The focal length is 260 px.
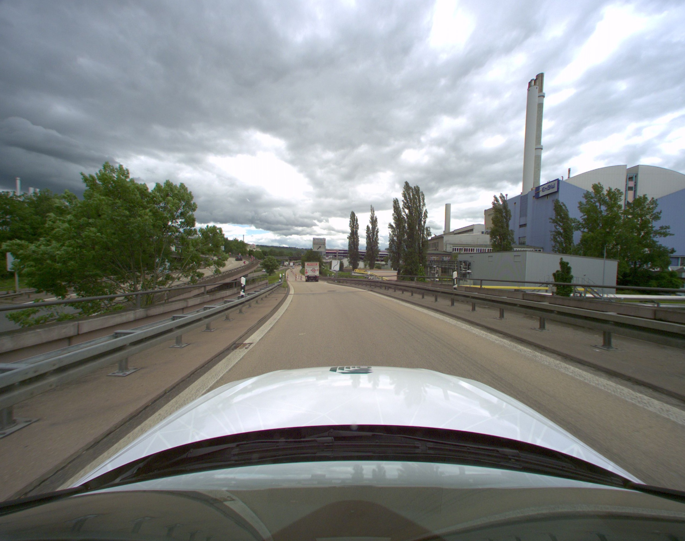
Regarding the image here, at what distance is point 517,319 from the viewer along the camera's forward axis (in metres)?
6.78

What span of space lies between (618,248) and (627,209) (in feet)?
27.8

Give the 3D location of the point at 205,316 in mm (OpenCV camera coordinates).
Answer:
(-3072, 1024, 5545)

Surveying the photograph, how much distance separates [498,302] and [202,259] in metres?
13.4

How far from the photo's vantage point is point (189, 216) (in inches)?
499

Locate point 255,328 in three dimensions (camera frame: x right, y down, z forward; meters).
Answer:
(-2.57, 1.64, 7.16)

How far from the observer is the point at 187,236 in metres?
12.6

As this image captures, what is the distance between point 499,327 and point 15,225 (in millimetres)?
89200

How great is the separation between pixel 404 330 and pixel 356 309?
12.3 ft

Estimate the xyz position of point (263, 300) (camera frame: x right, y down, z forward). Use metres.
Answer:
(-4.11, 1.55, 12.64)

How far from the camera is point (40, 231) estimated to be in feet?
201

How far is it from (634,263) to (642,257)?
3499mm

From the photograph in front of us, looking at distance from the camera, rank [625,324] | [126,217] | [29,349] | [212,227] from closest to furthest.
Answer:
1. [29,349]
2. [625,324]
3. [126,217]
4. [212,227]

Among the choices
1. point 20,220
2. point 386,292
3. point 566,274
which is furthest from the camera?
point 20,220

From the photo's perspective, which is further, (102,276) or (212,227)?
(212,227)

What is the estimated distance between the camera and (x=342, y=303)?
12.0m

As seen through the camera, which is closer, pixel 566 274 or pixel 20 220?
pixel 566 274

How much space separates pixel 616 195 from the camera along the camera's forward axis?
57.0m

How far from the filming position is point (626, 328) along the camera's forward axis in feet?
12.5

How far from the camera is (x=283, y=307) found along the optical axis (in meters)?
11.0

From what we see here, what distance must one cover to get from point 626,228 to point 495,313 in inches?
3429

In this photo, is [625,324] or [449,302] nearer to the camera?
[625,324]

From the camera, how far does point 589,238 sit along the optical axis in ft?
188
